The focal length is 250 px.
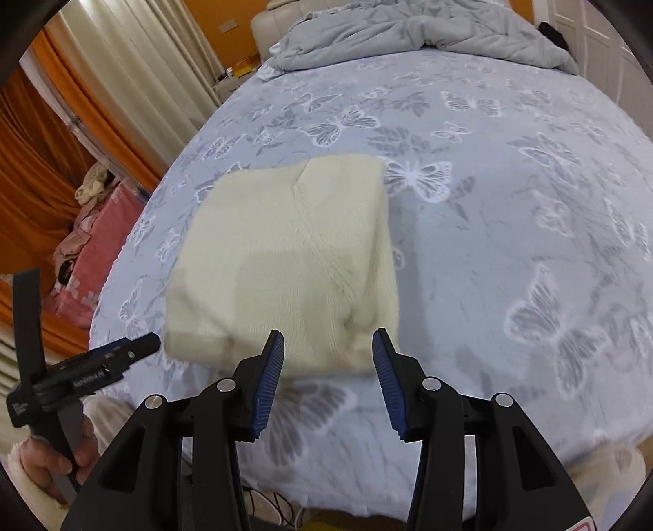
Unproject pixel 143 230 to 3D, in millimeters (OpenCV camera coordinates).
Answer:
(-439, -105, 482)

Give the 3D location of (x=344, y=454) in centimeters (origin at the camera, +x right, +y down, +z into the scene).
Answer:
(1.5, 15.5, 18.1)

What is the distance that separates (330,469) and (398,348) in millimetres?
128

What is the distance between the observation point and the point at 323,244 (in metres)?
0.21

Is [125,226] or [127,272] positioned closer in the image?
[127,272]

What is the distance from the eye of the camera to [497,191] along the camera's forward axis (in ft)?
0.84

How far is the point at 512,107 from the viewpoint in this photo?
1.096 feet

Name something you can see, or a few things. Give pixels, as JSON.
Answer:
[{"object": "pink blanket", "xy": [94, 245]}, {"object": "rumpled grey quilt", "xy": [429, 33]}]

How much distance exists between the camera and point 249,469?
7.75 inches

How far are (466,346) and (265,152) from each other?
47.2 cm

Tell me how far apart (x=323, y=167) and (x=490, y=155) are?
25.2 centimetres

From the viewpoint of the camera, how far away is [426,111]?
0.38m

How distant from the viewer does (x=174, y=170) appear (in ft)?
1.96

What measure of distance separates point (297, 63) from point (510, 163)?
915 millimetres

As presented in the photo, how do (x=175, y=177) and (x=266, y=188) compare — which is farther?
(x=175, y=177)

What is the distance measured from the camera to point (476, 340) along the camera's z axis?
0.19m

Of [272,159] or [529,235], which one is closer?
[529,235]

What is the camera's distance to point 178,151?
1290 millimetres
